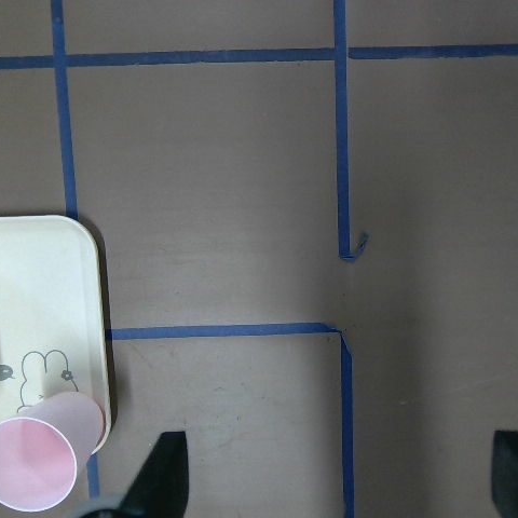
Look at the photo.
[INFO] the cup located at (x=33, y=455) left/right of gripper: left
[INFO] Image vertical correction to aim the jaws at the cup located at (x=33, y=455): down
[INFO] the cup located at (x=33, y=455) forward distance from tips along the gripper's axis: 26.0 cm
